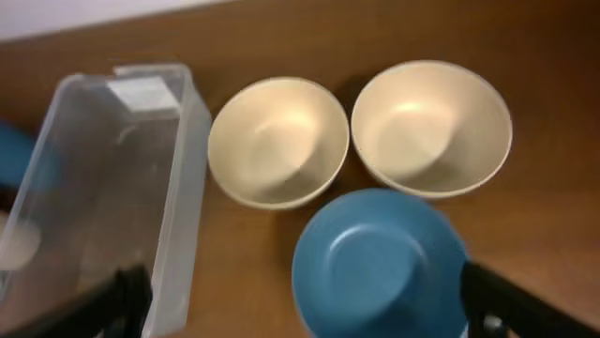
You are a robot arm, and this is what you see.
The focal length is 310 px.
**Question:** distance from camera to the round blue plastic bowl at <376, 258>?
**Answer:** 0.353 m

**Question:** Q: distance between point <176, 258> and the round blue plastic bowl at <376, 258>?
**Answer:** 0.227 m

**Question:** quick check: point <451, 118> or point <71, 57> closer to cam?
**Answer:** point <451, 118>

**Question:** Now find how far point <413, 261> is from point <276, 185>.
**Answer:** 0.190 m

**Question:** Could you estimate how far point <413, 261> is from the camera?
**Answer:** 0.344 m

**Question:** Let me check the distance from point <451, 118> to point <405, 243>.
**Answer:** 0.173 m

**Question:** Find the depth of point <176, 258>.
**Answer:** 0.338 m

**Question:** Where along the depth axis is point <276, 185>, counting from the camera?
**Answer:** 0.403 m

